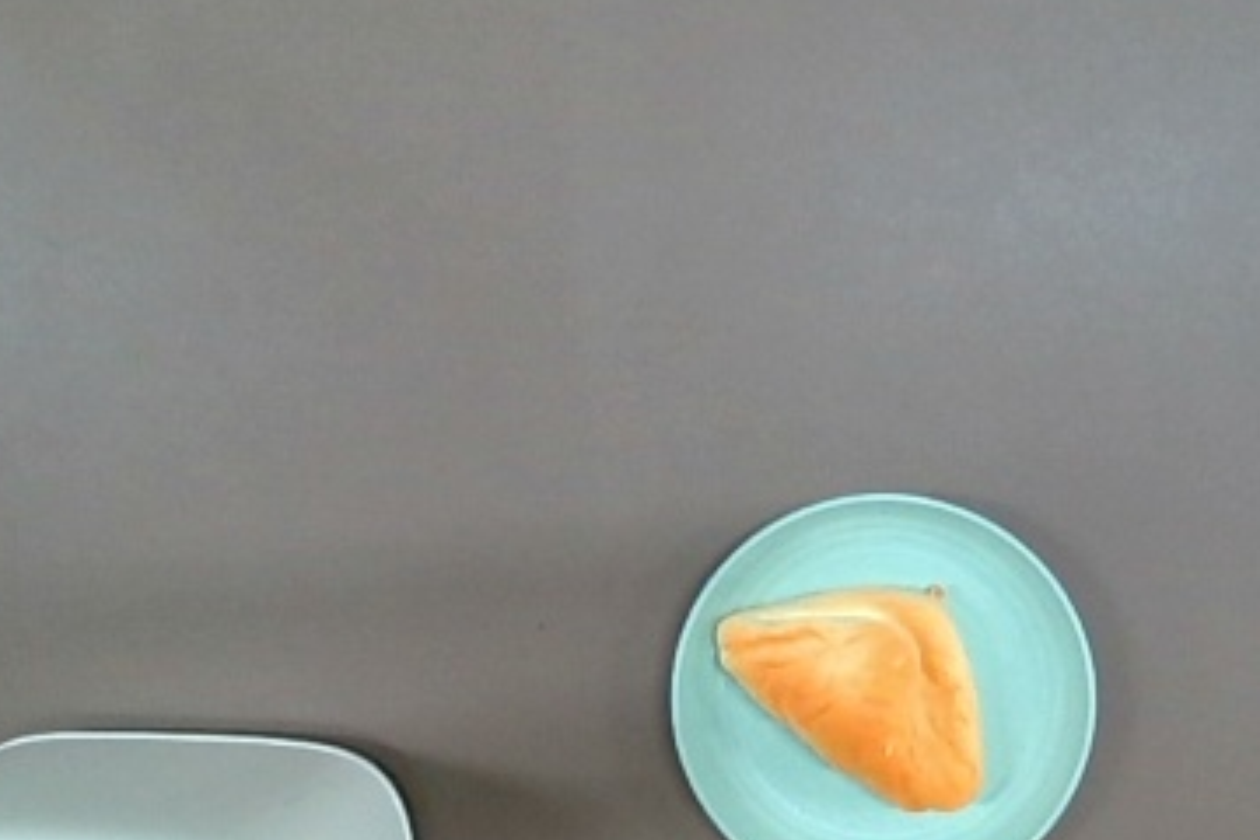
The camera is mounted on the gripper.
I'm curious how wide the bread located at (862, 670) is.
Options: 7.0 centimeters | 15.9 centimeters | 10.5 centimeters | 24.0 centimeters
10.5 centimeters
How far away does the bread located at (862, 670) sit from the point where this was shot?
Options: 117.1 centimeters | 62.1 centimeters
62.1 centimeters
